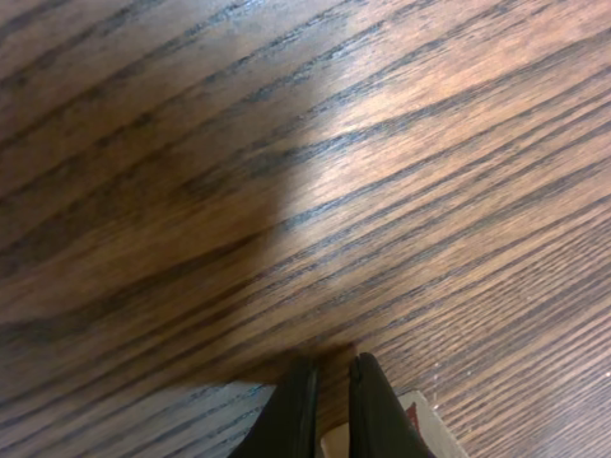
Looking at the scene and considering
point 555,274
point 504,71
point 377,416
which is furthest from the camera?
point 555,274

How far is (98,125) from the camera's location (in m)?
0.071

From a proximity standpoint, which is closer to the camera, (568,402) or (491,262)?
(491,262)

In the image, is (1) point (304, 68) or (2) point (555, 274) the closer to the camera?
(1) point (304, 68)

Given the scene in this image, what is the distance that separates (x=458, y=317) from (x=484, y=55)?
0.063 meters

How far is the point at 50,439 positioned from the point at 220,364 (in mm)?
37

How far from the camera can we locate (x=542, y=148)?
9.5 centimetres

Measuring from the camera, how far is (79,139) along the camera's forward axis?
0.234ft

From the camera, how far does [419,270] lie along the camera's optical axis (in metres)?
0.097

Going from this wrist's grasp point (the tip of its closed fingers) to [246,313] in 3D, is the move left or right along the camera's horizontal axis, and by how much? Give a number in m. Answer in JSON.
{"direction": "left", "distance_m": 0.017}

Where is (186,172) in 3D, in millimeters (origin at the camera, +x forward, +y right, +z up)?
(77, -22, 10)

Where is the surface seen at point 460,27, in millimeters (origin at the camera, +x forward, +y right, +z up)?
(80, 31, 40)

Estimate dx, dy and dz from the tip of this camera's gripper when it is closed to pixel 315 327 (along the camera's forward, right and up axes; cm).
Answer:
(0.0, -0.2, 1.1)

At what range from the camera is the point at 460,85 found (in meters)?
0.084

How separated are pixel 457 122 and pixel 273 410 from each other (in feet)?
0.222

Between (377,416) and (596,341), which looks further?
(596,341)

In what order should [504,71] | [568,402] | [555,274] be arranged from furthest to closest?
1. [568,402]
2. [555,274]
3. [504,71]

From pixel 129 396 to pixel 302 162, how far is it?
6.2 centimetres

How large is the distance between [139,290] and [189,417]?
0.111 feet

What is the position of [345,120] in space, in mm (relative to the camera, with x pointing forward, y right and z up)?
(81, 8, 21)

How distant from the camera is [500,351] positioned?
0.114m

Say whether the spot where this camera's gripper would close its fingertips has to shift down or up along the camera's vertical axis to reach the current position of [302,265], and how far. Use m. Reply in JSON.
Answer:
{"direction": "up", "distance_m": 0.026}

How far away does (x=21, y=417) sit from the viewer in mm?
85

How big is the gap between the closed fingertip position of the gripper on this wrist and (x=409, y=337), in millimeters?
25

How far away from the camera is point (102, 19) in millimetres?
66

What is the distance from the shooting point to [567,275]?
0.364 ft

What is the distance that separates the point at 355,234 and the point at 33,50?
0.214ft
